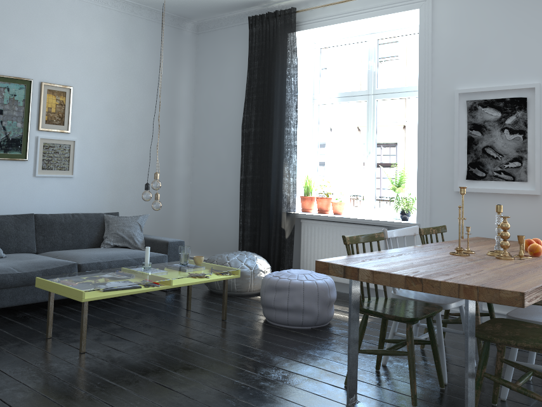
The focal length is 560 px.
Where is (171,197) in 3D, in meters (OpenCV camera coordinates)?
(-1.24, -0.08, 6.96)

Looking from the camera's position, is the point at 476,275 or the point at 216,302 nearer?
the point at 476,275

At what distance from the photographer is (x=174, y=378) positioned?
10.6ft

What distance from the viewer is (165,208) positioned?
22.6 feet

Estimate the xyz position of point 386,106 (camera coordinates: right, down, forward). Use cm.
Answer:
(123, -102, 589)

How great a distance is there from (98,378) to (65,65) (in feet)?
12.2

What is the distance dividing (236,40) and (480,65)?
3.02 m

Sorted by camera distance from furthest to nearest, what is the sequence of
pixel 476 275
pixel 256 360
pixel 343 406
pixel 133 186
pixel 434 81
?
pixel 133 186 > pixel 434 81 > pixel 256 360 > pixel 343 406 > pixel 476 275

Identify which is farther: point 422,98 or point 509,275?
point 422,98

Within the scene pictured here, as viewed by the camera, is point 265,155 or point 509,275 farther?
point 265,155

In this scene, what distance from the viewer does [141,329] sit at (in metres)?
4.17

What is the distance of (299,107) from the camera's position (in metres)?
6.31

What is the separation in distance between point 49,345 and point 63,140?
2.70 meters

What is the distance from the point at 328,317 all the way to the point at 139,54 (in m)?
3.84

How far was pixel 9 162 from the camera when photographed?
5.38 m

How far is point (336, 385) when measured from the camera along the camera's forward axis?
326 centimetres

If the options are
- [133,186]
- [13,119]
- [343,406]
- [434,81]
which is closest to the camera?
[343,406]

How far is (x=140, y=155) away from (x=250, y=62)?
170 cm

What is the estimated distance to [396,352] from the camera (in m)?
3.08

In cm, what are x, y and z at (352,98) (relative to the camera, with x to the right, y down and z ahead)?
(91, -116, 615)

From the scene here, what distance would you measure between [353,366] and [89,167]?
4.09 m

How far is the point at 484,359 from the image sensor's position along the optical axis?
2.77m

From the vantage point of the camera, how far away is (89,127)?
6.01m
